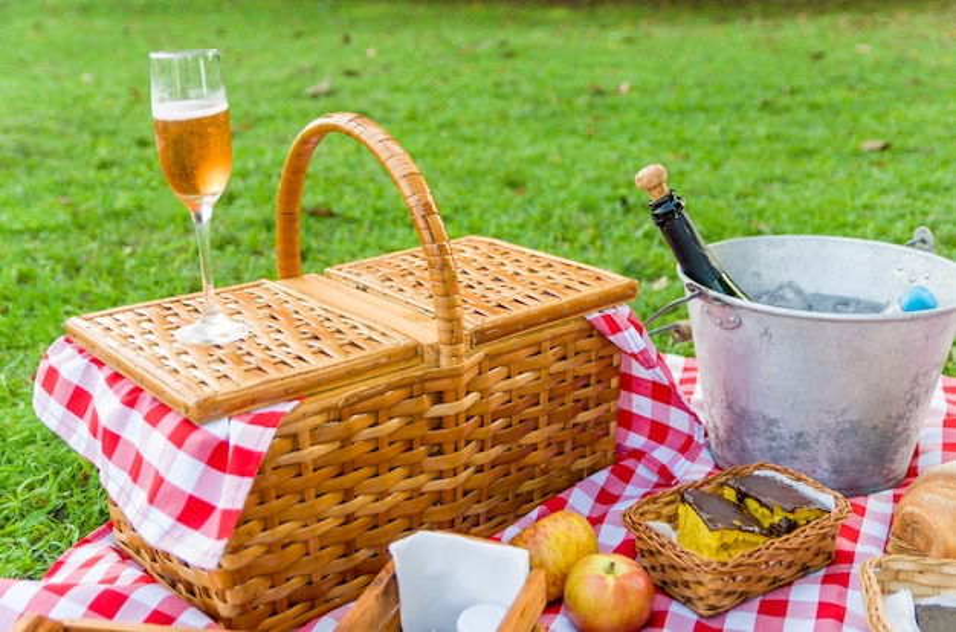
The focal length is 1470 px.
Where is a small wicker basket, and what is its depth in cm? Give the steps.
Location: (738, 570)
Endpoints: (640, 554), (833, 542)
Apparent size = sqrt((833 - 640)^2 + (554 - 542)^2) = 193 px
Real size ≈ 14.0 cm
Distance = focal length * real size / apparent size = 1470 * 14.0 / 193 = 106.6 cm
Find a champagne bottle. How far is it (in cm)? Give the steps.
Location: (683, 234)
Endpoints: (640, 170), (742, 299)
Apparent size = sqrt((742 - 640)^2 + (299 - 170)^2) = 164 px
Real size ≈ 13.5 cm
Distance = focal length * real size / apparent size = 1470 * 13.5 / 164 = 121.0 cm
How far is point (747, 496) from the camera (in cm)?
110.3
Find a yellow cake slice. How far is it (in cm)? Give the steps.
Location: (773, 503)
Endpoints: (724, 484), (823, 515)
Apparent size = sqrt((823 - 724)^2 + (515 - 484)^2) = 104 px
Real size ≈ 7.7 cm
Distance = focal length * real size / apparent size = 1470 * 7.7 / 104 = 108.8 cm
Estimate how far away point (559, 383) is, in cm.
118.5
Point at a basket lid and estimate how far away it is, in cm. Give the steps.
Location: (246, 364)
Endpoints: (69, 333), (420, 348)
Apparent size = sqrt((420 - 69)^2 + (348 - 333)^2) = 351 px
Real size ≈ 25.0 cm
Distance = focal length * real size / apparent size = 1470 * 25.0 / 351 = 104.7 cm
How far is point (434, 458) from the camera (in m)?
1.09
